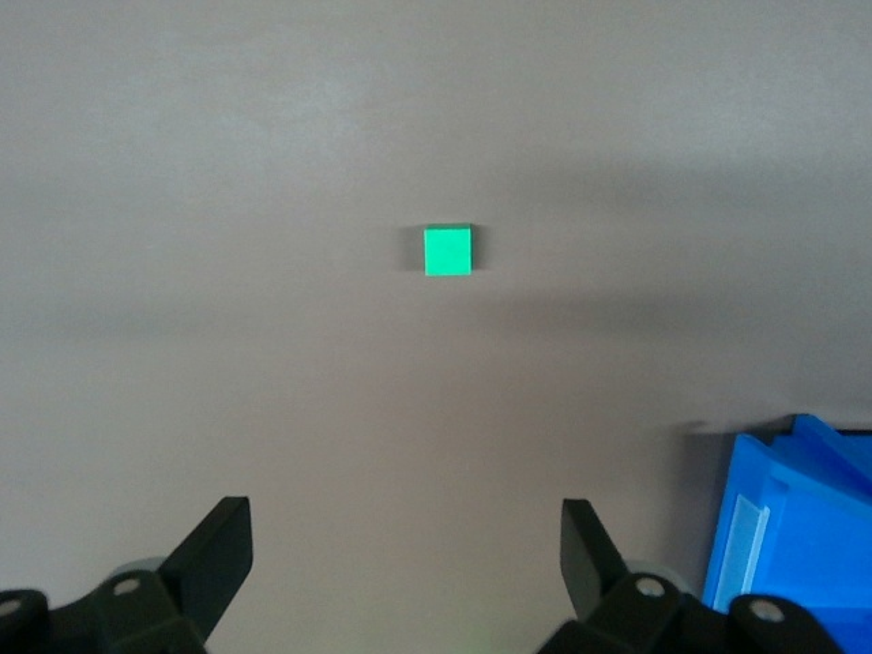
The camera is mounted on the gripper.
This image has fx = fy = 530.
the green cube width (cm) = 3.6
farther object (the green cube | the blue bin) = blue bin
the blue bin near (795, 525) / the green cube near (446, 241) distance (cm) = 43.7
